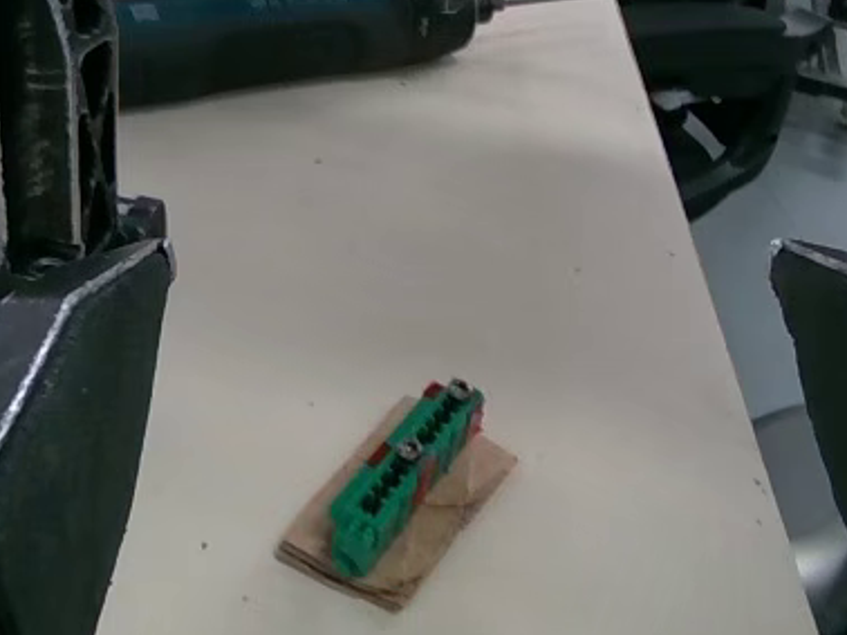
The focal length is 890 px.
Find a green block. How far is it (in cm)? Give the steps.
Position in the image: (370, 510)
Edges: (334, 559), (467, 386)
Size in the image = sqrt((467 - 334)^2 + (559 - 386)^2) = 218 px
Physical size: about 4.6 cm
Depth = focal length * physical size / size in the image = 890 * 4.6 / 218 = 18.8 cm
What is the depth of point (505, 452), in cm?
20.3
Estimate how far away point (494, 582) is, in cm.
17.6
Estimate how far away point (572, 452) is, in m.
0.207
